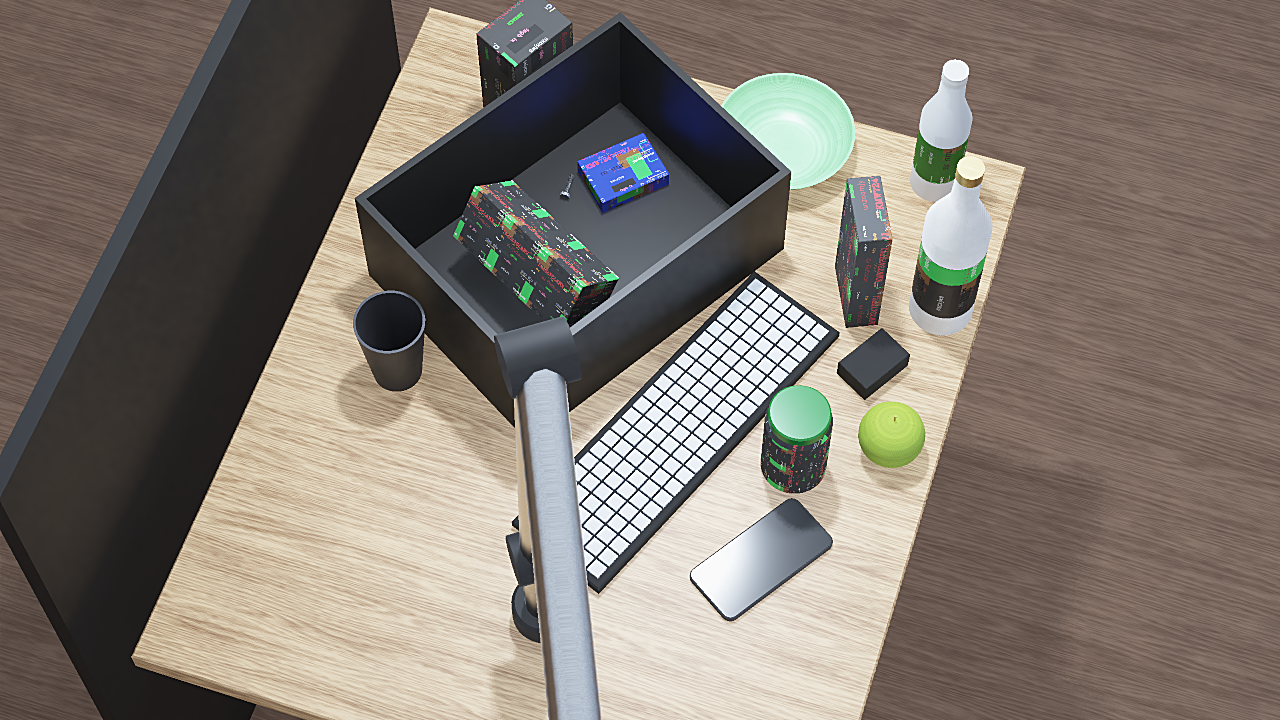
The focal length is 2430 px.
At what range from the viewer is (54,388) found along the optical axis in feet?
7.904

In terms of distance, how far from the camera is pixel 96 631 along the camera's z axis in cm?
272.5

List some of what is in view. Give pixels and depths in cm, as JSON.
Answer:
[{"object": "box", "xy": [863, 251], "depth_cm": 273.0}, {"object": "phone", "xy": [761, 559], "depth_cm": 272.7}]

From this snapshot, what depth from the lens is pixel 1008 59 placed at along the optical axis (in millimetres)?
4009

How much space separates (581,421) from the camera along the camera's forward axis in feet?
9.254

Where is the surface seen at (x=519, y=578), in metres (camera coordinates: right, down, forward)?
(-0.126, 0.228, 2.536)

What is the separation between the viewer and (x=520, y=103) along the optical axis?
9.386 ft

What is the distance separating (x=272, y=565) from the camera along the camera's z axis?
8.964 feet

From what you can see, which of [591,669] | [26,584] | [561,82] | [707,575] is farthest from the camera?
[26,584]

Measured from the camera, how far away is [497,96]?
297.1 cm

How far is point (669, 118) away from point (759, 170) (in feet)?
0.559

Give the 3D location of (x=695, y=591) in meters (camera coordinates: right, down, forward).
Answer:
(0.062, 0.259, 2.717)

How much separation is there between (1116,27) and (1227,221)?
0.405 meters

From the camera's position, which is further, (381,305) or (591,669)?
(381,305)

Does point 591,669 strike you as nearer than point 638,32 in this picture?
Yes

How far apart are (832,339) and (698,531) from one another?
29.1 centimetres

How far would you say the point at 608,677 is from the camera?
8.752 feet

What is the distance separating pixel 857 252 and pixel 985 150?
1251 millimetres
